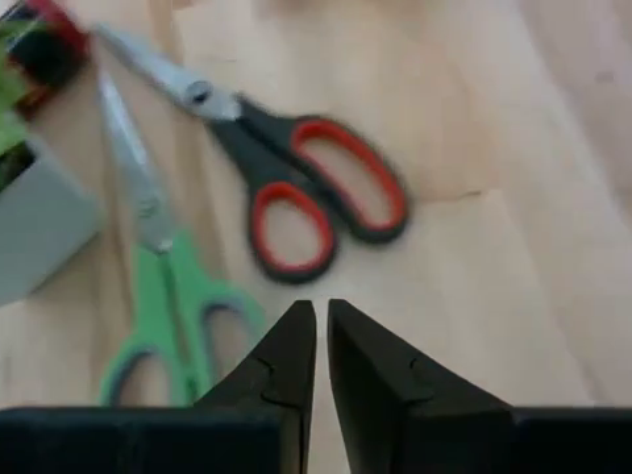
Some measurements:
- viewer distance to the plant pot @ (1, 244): 13.7 centimeters
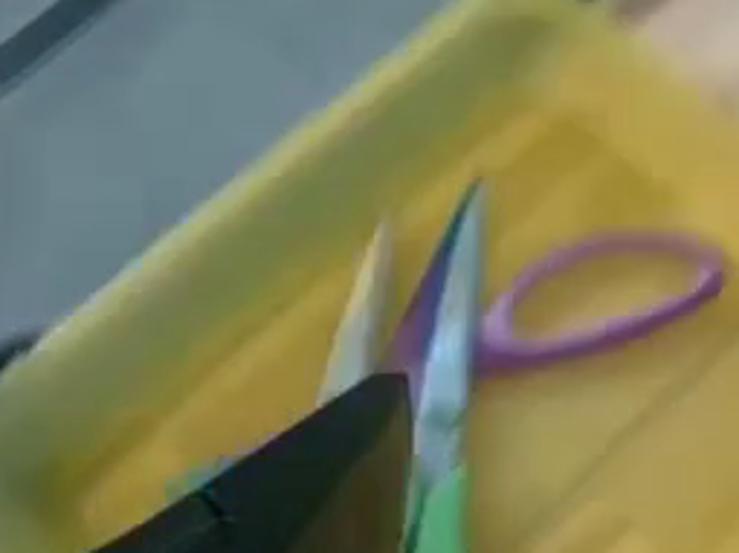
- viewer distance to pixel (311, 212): 33.3 centimeters
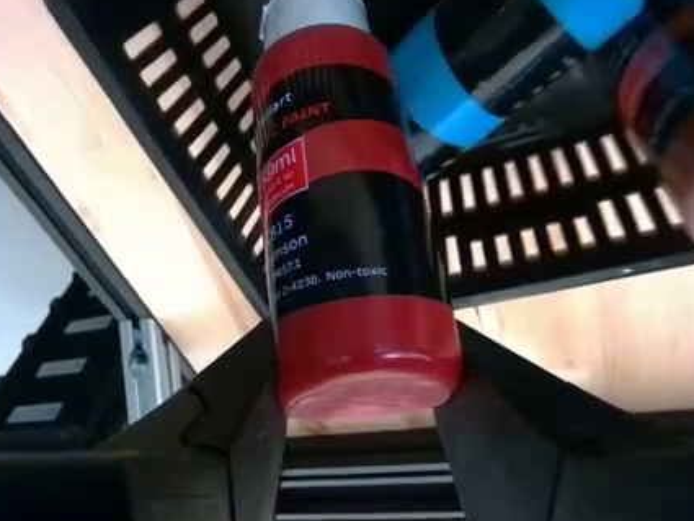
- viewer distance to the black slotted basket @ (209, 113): 15.3 centimeters
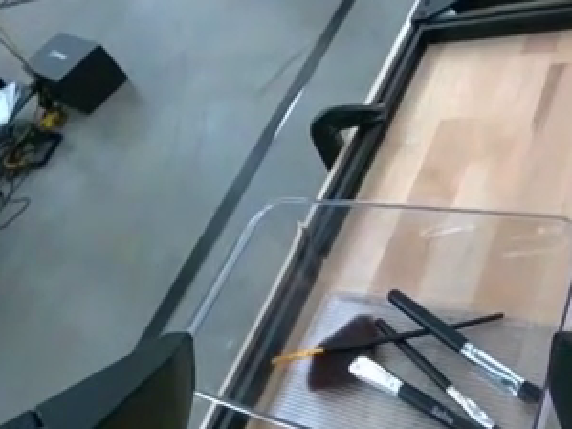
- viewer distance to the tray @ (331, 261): 53.6 centimeters
